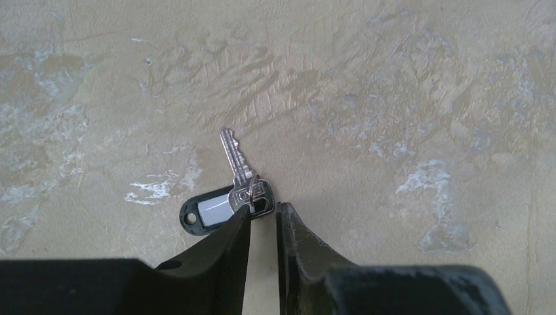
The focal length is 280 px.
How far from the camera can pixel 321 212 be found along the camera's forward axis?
0.531 feet

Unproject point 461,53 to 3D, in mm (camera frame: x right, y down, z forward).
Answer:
(104, -62, 161)

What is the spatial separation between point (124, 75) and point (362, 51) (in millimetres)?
133

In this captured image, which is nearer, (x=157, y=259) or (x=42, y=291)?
(x=42, y=291)

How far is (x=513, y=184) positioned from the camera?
166mm

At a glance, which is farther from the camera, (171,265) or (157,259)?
(157,259)

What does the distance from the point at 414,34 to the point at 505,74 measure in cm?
5.9

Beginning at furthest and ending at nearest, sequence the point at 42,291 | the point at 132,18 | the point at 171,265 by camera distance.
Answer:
the point at 132,18
the point at 171,265
the point at 42,291

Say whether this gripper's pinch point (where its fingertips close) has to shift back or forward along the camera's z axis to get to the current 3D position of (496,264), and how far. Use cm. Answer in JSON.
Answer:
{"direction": "forward", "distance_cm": 2.0}

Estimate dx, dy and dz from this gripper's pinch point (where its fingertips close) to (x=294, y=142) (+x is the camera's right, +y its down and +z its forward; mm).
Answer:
(15, -34, 11)

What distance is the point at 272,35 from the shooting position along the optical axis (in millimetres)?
156

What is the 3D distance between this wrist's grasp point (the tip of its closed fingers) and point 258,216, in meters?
0.013

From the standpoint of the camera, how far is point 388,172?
16.3 centimetres

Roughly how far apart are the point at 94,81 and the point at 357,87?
0.146 meters

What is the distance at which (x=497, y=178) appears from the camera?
166 millimetres

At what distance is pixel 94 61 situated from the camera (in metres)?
0.152

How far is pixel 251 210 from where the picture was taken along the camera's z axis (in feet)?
0.506

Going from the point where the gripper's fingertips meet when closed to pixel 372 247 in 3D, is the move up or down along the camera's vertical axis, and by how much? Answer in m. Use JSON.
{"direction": "down", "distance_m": 0.027}

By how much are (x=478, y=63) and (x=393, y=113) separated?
0.058 metres

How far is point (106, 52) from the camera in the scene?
152 mm

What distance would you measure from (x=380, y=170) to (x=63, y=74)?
18.4 cm

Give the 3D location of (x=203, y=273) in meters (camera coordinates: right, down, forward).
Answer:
(-0.017, 0.025, 0.061)

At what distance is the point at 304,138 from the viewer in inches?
6.28

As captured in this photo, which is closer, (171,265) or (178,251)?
(171,265)

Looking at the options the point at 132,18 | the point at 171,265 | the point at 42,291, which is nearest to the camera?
the point at 42,291

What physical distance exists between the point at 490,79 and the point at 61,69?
24.2 centimetres

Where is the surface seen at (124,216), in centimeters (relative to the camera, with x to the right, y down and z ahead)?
(-8.8, 3.2, 15.7)
